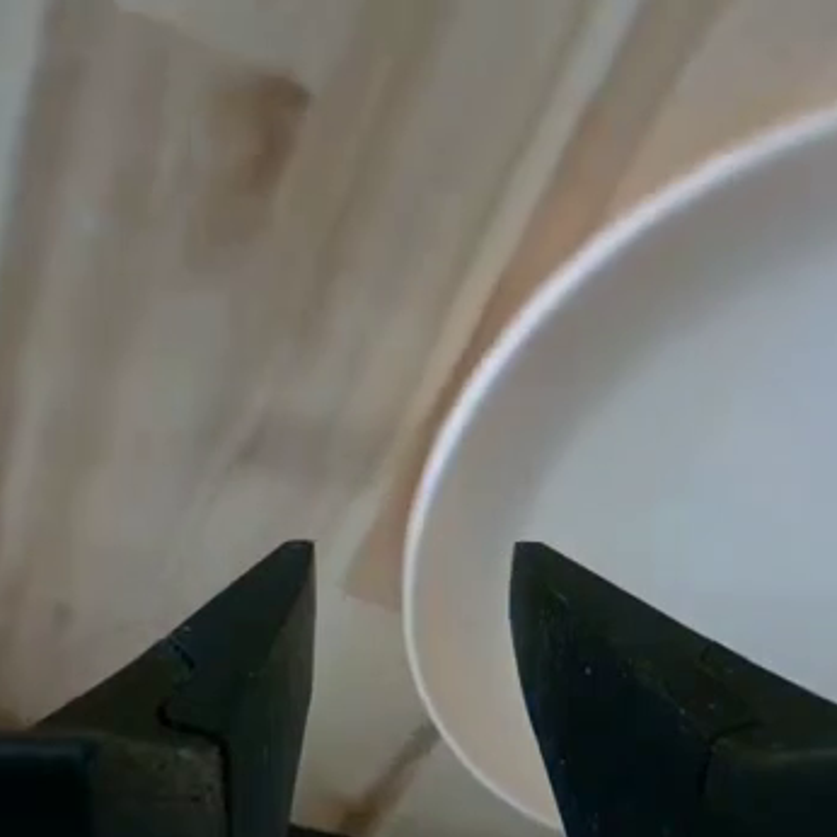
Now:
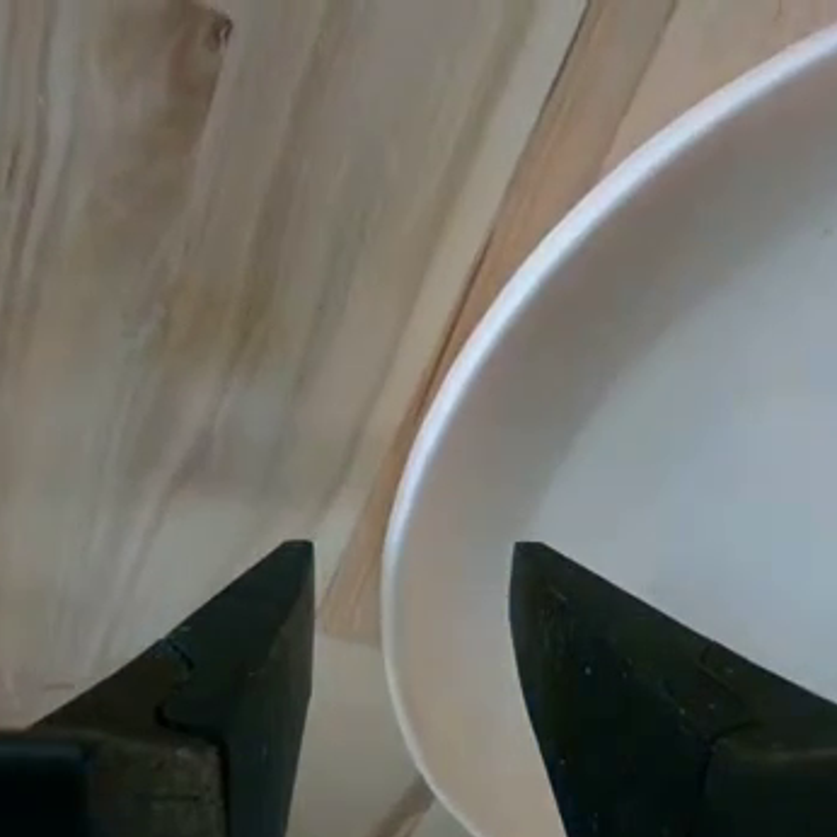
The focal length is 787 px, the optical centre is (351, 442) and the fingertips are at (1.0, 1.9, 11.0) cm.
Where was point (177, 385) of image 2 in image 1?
[245, 378]
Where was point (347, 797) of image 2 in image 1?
[355, 741]
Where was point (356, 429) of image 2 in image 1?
[393, 420]
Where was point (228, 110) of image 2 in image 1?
[305, 155]
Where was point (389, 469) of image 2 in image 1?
[415, 458]
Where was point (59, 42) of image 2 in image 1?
[171, 102]
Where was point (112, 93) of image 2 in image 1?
[214, 139]
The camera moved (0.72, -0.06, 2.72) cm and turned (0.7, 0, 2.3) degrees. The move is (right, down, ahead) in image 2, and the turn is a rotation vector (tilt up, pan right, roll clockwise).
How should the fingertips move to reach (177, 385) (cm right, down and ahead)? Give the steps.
Match in image 1: (245, 378)
Lens distortion: small
Without the rotation = (245, 378) rotated by (-0.7, 0, -2.3) degrees = (243, 392)
Shift in x = 243 - 177 = 66 px
Pixels from centre = 243 - 351 = -108 px
Depth = (focal length * move right - pixels from centre * move ahead) / shift = (787 * 0.72 - (-108) * 2.72) / 66 = (566.64 - (-293.76)) / 66 = 860.4 / 66 = 13.0 cm
Right of the camera = (x - centre x) * depth / focal length = (177 - 351) * 13.0 / 787 = -2.9 cm
Down from the camera = (y - centre y) * depth / focal length = (385 - 442) * 13.0 / 787 = -0.9 cm
Offset = (right, down, depth) - fingertips = (-2.9, -0.9, 13.0) - (1.0, 1.9, 11.0) = (-3.9, -2.8, 2.0) cm
Would the fingertips close on that exact spot? no
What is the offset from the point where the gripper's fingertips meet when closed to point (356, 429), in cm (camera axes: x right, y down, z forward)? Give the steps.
Match in image 1: (393, 420)
Lens distortion: small
Without the rotation = (393, 420) rotated by (-0.7, 0, -2.3) degrees = (392, 428)
Shift in x = 392 - 356 = 36 px
Pixels from centre = 392 - 351 = 41 px
Depth = (focal length * move right - pixels from centre * move ahead) / shift = (787 * 0.72 - 41 * 2.72) / 36 = (566.64 - 111.52) / 36 = 455.12 / 36 = 12.6 cm
Right of the camera = (x - centre x) * depth / focal length = (356 - 351) * 12.6 / 787 = 0.1 cm
Down from the camera = (y - centre y) * depth / focal length = (429 - 442) * 12.6 / 787 = -0.2 cm
Offset = (right, down, depth) - fingertips = (0.1, -0.2, 12.6) - (1.0, 1.9, 11.0) = (-0.9, -2.1, 1.6) cm
Would the fingertips close on that exact spot? no
